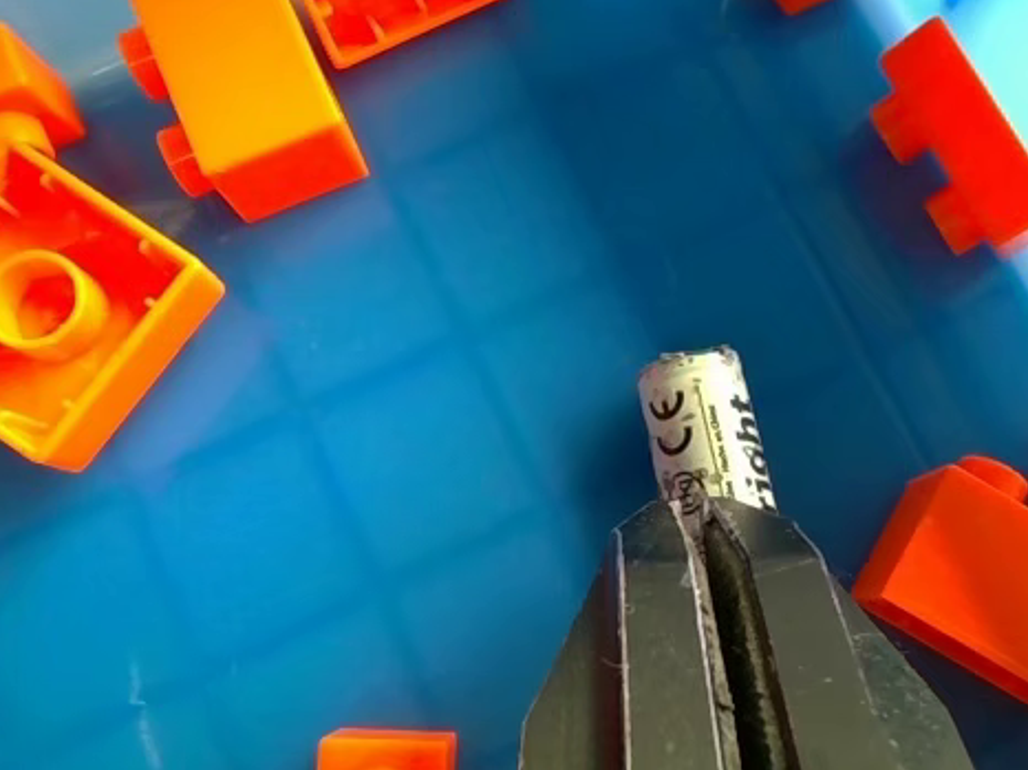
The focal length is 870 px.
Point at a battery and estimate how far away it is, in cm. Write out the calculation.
Pixel: (707, 451)
Endpoints: (649, 445), (755, 425)
Apparent size = √((755 - 649)² + (445 - 425)²) = 108 px
Physical size ≈ 1.4 cm
Depth = focal length · physical size / apparent size = 870 · 1.4 / 108 = 11.3 cm
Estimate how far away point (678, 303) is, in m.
0.125
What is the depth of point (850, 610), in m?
0.072
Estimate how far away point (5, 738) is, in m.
0.111
